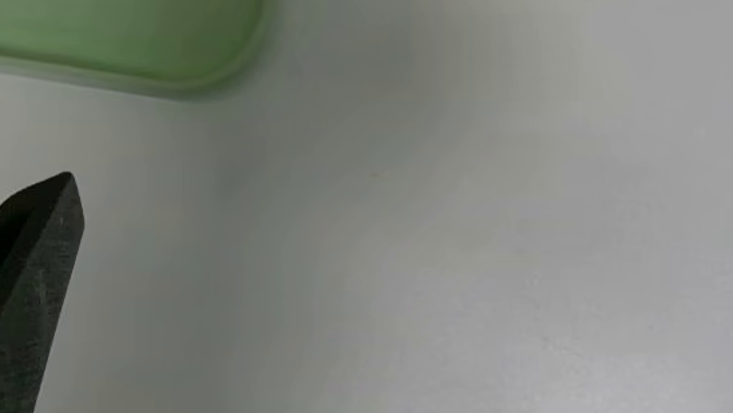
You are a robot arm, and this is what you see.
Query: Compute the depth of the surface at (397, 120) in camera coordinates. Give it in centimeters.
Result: 33.1 cm
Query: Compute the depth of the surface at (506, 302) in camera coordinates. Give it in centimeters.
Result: 32.7 cm
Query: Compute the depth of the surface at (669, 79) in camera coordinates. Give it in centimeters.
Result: 32.2 cm
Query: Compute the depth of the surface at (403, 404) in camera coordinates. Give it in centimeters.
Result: 33.1 cm
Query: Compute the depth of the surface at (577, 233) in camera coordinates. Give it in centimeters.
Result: 32.5 cm
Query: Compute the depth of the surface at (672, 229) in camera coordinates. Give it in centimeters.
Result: 32.2 cm
